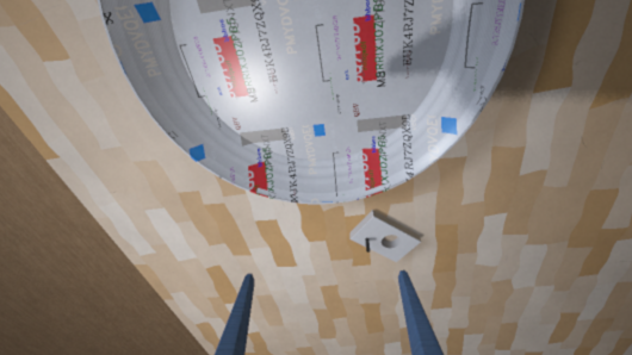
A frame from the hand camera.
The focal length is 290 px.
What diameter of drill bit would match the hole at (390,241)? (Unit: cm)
2.0cm

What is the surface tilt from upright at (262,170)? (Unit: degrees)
53 deg

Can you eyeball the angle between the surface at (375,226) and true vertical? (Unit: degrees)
89 deg

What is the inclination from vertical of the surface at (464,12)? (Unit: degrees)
55 deg

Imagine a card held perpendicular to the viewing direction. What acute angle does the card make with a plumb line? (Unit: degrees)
56 deg

